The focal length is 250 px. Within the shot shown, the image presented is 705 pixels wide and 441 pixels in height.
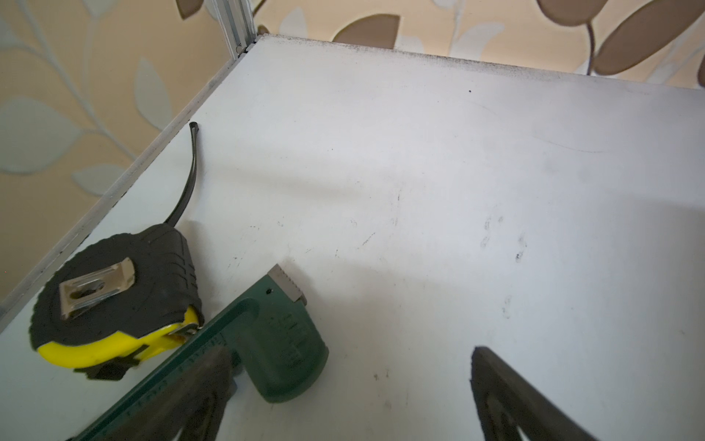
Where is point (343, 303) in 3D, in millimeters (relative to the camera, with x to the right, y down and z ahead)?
(-5, 51, 158)

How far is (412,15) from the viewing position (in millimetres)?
335

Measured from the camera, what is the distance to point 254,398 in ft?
0.431

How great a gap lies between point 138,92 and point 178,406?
330mm

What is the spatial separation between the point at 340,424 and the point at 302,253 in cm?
9.6

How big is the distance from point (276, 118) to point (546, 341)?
28.0 centimetres

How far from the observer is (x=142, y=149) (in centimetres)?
28.7

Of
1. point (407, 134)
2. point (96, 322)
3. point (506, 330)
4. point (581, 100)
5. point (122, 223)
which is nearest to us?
point (96, 322)

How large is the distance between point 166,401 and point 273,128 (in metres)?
0.229

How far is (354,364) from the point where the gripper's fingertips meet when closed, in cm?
5.3

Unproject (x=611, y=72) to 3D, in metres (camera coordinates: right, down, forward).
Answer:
(0.351, -0.185, 0.331)

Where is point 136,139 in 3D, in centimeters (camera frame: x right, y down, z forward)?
(-24.3, -8.4, 27.8)

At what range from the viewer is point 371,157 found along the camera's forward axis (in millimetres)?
230

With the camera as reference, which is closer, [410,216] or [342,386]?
[342,386]

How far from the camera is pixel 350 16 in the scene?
0.353m

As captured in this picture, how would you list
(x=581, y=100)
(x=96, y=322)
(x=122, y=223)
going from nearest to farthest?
(x=96, y=322), (x=122, y=223), (x=581, y=100)

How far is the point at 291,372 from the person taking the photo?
0.119m

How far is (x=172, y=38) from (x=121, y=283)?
1.000 ft

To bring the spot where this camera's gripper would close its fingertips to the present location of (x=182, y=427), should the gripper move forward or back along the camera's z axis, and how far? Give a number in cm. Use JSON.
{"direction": "back", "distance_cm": 2.5}

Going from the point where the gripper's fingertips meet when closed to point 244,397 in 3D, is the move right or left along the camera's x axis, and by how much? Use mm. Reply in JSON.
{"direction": "left", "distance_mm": 57}

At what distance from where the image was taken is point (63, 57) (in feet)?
0.679

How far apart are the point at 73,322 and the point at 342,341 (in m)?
0.135

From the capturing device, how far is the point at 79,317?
0.399 feet

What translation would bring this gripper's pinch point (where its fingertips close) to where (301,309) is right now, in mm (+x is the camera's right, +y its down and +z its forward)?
(-28, -3, 42)

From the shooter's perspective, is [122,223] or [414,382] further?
[122,223]

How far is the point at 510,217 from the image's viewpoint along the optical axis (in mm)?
196

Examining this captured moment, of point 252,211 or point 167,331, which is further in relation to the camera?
point 252,211
